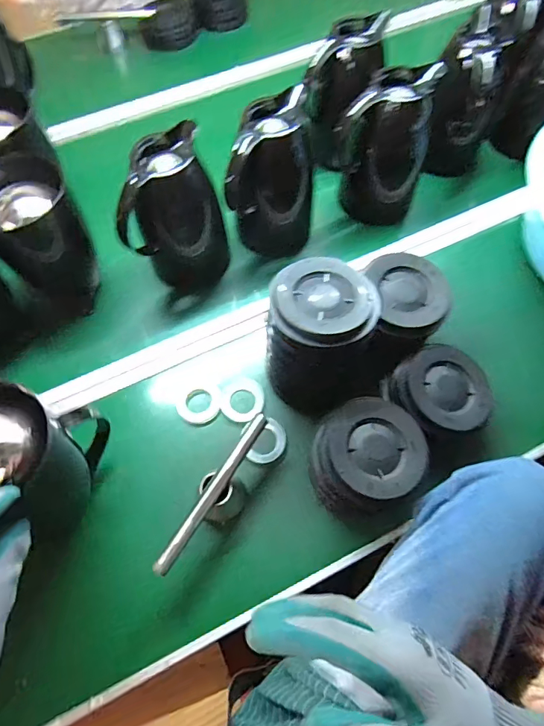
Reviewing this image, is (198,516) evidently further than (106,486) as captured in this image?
No

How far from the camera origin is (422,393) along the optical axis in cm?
53.2

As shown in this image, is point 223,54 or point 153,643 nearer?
point 153,643

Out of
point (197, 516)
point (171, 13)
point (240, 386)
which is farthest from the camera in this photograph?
point (171, 13)

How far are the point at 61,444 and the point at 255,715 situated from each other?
1.107 ft

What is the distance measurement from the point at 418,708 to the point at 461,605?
18.5cm

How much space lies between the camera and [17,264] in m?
0.590

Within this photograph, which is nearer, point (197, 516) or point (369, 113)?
point (197, 516)

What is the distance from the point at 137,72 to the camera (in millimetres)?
1008

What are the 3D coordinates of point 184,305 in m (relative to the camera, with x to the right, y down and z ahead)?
(-0.140, -0.091, 0.702)

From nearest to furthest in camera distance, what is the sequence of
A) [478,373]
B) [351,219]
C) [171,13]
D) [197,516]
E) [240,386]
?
[197,516], [478,373], [240,386], [351,219], [171,13]

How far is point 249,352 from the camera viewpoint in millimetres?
611

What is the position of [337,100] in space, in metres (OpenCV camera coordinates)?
(0.103, -0.415, 0.696)

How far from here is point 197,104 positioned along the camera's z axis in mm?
821

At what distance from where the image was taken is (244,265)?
0.726 metres

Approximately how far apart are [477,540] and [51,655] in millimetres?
470

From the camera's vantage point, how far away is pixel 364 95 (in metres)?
0.596

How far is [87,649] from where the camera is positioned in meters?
0.501

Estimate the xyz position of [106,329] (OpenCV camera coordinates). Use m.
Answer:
(-0.267, -0.055, 0.706)

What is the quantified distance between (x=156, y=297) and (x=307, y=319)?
0.338 metres

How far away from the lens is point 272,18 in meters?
0.981

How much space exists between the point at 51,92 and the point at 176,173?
0.670 m

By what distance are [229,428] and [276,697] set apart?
298 mm
